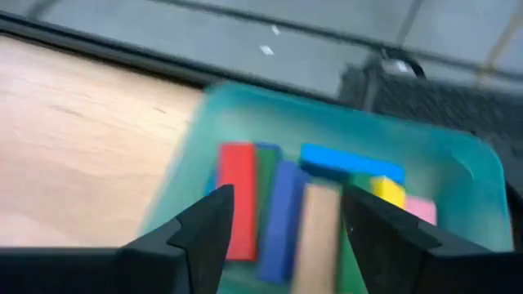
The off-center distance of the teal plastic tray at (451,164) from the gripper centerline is 12 cm to the right.
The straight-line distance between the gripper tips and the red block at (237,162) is 8 cm.
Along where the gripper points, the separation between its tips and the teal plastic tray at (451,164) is 7 cm.
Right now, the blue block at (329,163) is 9 cm from the gripper tips.
